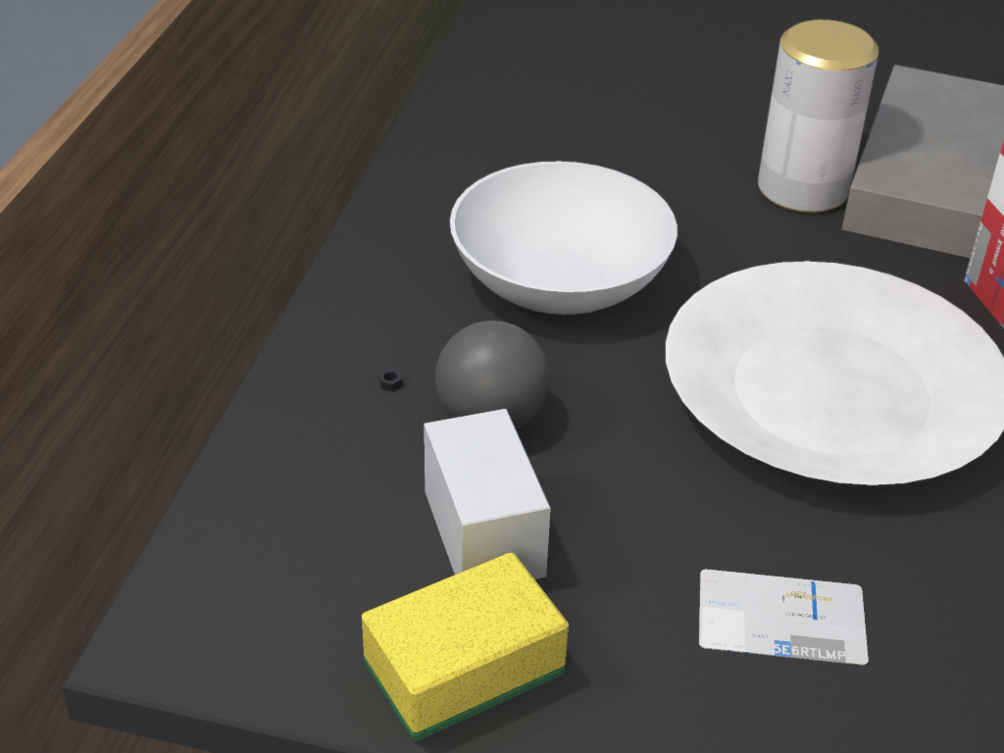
From the lens, the surface at (907, 160) is about 105.5 centimeters away.
Checking the can at (817, 115) against the box at (485, 492), the one with less depth is the box.
The range from the camera to the plate at (837, 373) is 92.6 centimeters.
Along the camera's viewing axis, the sponge at (464, 645) is 71.2 centimeters out.
The surface at (301, 292) is at a depth of 98.2 centimeters.
